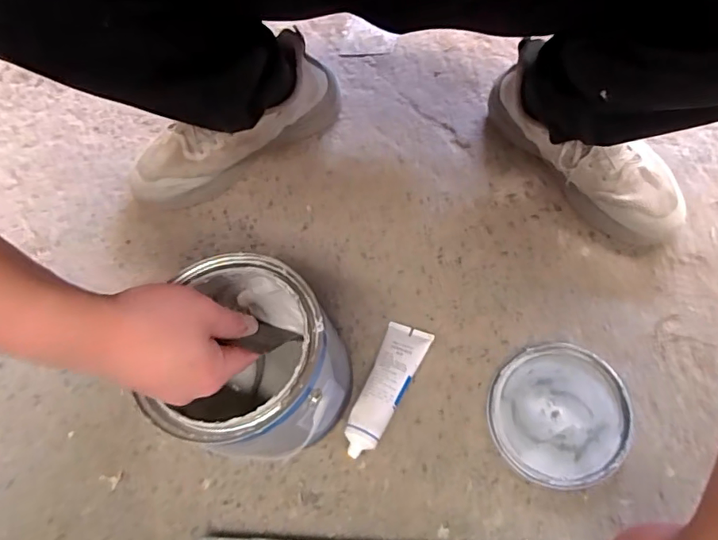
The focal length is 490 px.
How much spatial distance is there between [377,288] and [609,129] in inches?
11.82

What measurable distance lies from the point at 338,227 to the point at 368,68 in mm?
258

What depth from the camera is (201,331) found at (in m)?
0.353

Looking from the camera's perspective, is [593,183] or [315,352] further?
[593,183]

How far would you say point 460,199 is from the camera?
61.3 centimetres

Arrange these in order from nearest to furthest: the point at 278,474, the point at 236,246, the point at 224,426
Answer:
the point at 224,426 < the point at 278,474 < the point at 236,246

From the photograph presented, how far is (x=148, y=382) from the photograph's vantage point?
0.334m

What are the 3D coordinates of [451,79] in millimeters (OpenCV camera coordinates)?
(133, -269, 689)

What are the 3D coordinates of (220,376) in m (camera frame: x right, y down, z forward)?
(-0.096, 0.075, 0.365)

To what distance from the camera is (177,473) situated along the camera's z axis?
0.534 meters

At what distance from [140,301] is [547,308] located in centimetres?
41.0

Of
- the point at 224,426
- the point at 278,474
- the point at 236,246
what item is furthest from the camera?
the point at 236,246

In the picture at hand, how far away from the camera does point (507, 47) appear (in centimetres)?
68.8

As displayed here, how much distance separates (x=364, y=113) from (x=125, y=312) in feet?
1.515

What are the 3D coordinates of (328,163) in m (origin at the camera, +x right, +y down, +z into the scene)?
(-0.037, -0.140, 0.664)

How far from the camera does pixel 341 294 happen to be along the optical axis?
59.1cm

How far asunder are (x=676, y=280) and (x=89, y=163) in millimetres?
770

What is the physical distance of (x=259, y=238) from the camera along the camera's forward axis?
24.99 inches

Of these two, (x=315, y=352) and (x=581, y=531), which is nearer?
(x=315, y=352)

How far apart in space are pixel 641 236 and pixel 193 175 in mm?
541

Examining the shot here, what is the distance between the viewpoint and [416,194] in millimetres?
624

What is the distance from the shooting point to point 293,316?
44.7 centimetres

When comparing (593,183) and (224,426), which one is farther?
(593,183)
